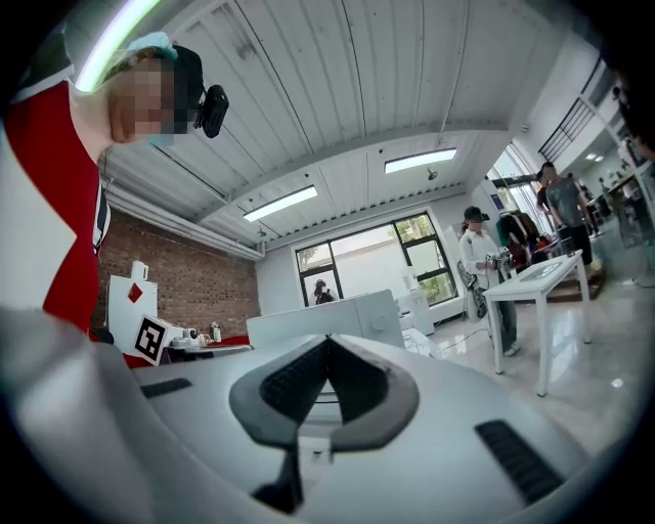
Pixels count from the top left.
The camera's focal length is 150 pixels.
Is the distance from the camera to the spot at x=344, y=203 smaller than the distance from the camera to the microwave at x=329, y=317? No
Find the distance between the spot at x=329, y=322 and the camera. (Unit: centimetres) 38.7 cm or so.
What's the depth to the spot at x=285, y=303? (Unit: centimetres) 357.9 cm or so.
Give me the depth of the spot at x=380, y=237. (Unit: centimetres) Close to 365.7 cm.
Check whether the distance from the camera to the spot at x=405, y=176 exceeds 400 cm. No
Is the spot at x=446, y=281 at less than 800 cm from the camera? Yes
